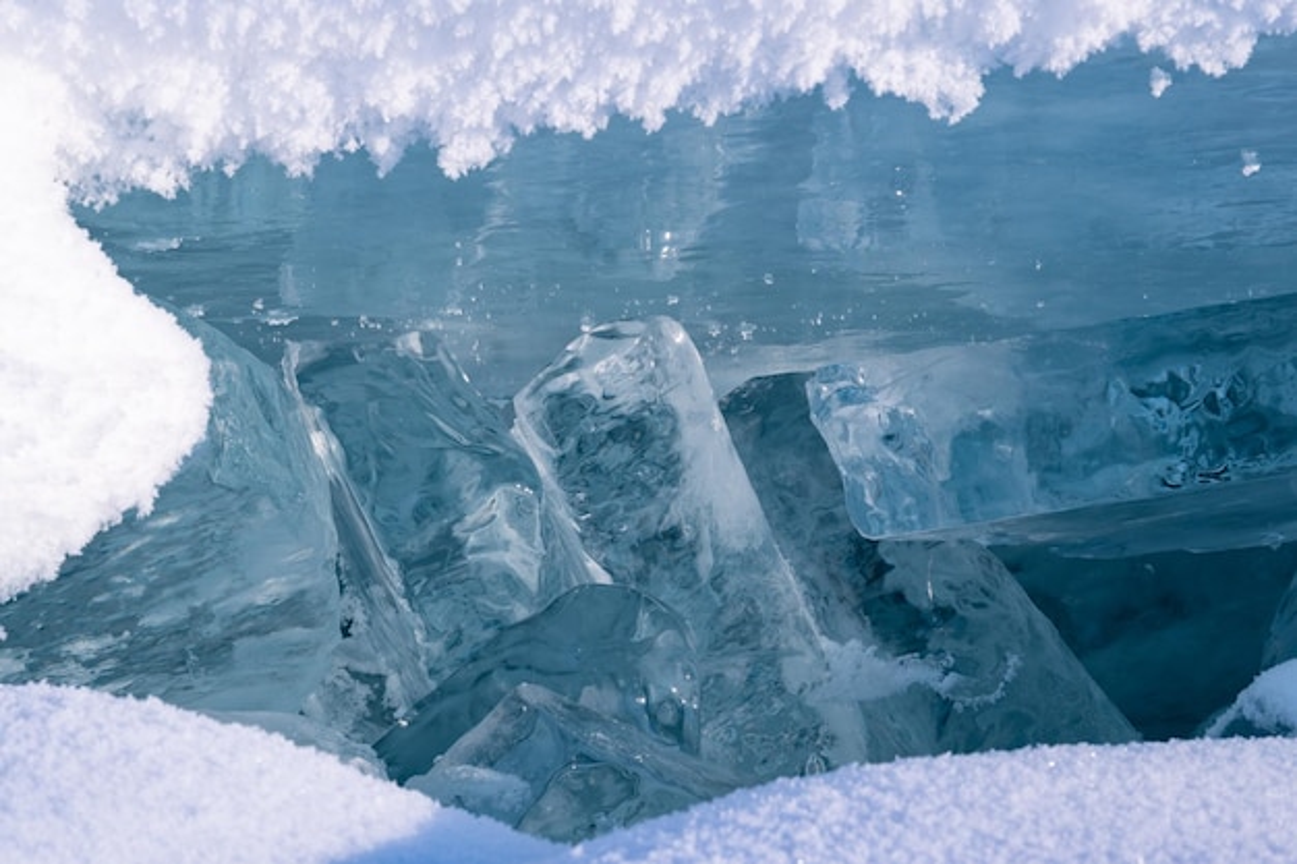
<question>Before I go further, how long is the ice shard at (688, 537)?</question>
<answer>approx. 0.45 meters</answer>
